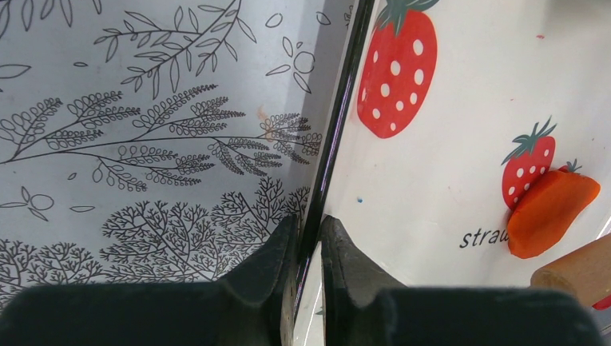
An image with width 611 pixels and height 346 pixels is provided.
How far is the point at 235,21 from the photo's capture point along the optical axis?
11.0 cm

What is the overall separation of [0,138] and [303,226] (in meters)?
0.10

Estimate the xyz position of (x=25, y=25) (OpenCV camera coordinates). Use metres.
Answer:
(-0.072, -0.038, 0.091)

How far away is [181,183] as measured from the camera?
0.12 m

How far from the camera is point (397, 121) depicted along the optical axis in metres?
0.15

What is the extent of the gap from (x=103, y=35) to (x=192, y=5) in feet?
0.09

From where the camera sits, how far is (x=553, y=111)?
19.5cm

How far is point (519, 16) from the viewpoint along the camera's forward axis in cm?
15.5

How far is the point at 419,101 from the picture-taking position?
5.98 inches

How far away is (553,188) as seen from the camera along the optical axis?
0.22 m

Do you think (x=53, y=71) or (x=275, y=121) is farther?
(x=275, y=121)

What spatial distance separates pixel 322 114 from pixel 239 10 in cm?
4.8

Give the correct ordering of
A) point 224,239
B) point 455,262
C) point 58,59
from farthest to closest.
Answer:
point 455,262
point 224,239
point 58,59

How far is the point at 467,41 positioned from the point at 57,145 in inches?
6.31

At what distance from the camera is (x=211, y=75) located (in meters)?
0.11

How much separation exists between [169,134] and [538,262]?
0.963 feet

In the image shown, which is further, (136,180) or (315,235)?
(315,235)

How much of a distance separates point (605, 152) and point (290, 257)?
268 millimetres

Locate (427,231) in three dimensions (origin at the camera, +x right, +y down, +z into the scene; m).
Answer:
(0.070, 0.033, 0.193)

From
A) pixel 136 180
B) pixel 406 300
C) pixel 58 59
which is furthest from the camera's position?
pixel 136 180

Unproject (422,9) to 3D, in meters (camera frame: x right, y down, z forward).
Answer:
(0.046, -0.064, 0.133)

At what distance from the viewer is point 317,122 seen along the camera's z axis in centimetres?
13.7

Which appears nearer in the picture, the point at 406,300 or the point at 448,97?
the point at 406,300
